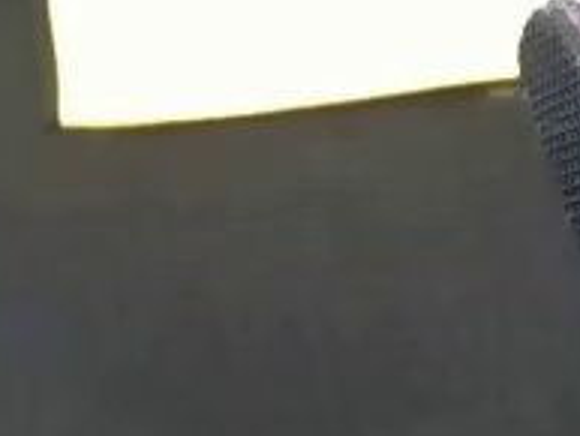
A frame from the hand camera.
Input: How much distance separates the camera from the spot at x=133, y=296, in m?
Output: 0.422 m
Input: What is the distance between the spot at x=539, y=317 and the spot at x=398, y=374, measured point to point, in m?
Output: 0.069 m
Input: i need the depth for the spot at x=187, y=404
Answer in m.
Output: 0.393 m
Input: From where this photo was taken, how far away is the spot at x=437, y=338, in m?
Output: 0.430 m
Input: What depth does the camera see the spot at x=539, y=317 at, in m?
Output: 0.443 m
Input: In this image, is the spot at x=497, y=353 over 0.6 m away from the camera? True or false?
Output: false
